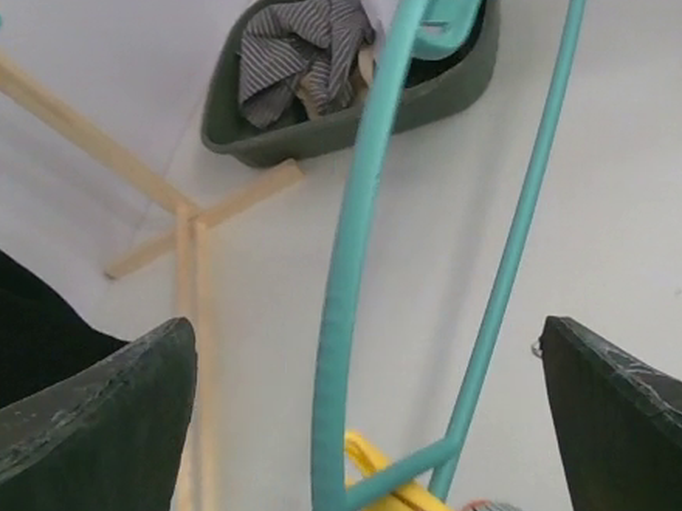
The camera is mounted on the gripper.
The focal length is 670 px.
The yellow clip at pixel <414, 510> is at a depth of 19.0 centimeters.
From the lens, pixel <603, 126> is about 55.5 centimeters away.
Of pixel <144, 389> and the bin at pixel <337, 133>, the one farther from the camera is the bin at pixel <337, 133>.
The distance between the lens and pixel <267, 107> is 78.3 centimeters.
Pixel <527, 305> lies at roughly 51.1 centimeters from the camera.
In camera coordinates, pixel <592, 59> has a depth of 59.5 centimeters.
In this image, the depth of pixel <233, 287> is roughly 70.1 centimeters.
